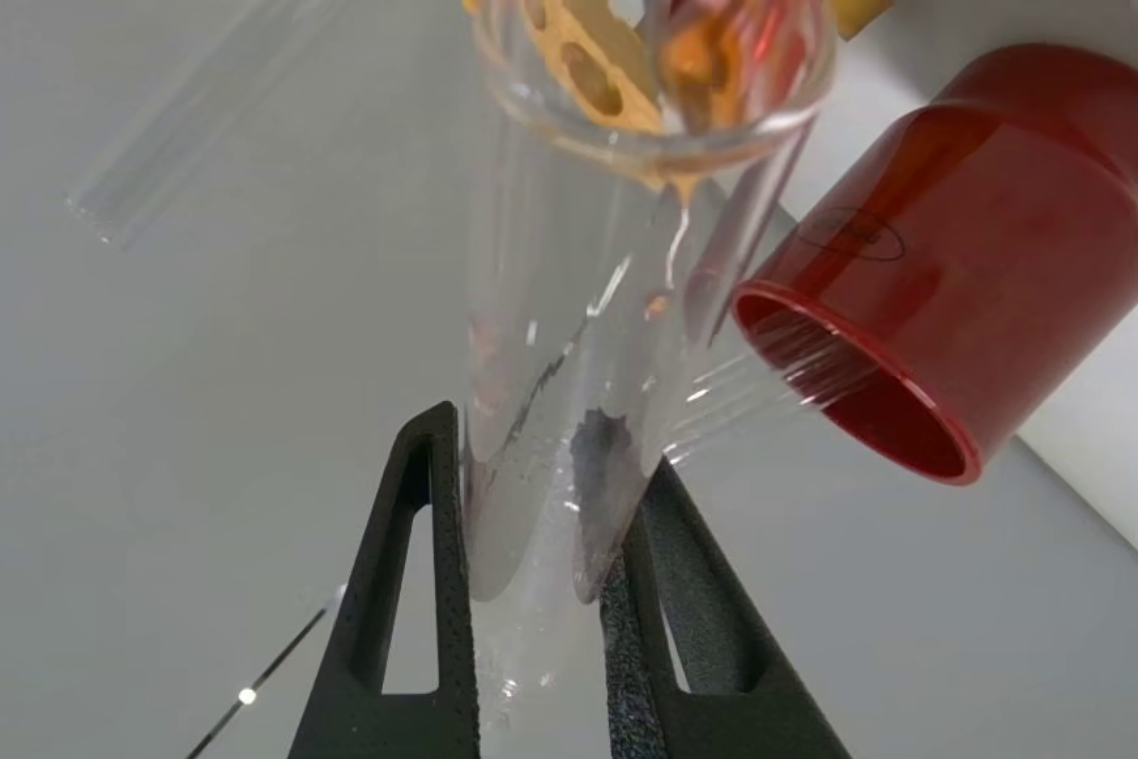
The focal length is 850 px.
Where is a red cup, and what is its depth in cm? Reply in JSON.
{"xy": [968, 259], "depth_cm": 19.5}
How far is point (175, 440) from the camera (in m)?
0.43
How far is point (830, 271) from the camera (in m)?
0.21
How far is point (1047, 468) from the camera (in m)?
0.42
